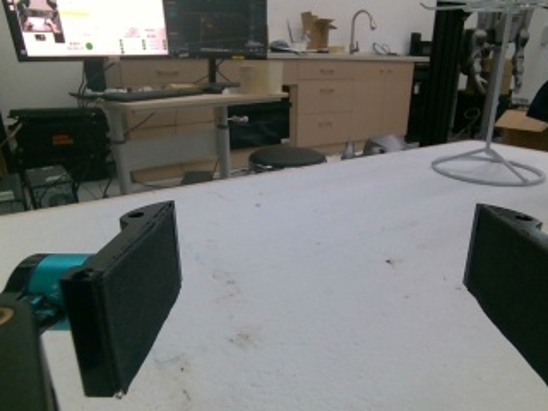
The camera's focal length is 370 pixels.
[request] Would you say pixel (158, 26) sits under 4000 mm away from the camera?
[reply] Yes.
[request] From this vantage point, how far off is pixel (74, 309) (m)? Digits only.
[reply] 0.065
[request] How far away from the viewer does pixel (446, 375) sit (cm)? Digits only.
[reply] 17.3
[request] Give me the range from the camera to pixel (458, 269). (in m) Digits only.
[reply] 0.270
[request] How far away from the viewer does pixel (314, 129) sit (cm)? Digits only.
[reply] 252.3
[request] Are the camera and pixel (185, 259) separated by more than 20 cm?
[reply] Yes.
